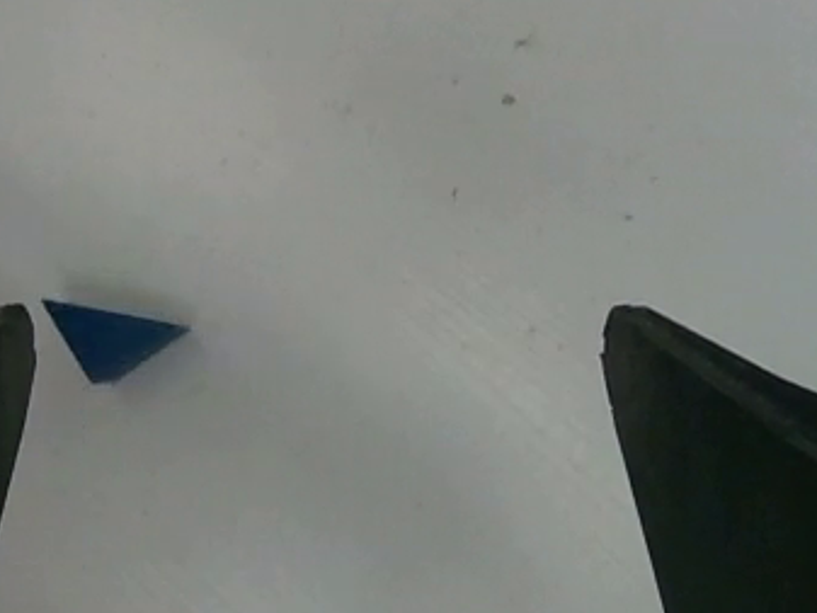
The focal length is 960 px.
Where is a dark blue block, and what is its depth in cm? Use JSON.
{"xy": [112, 345], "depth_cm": 38.5}
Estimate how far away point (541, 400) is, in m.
0.38
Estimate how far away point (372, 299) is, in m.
0.40
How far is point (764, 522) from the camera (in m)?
0.10
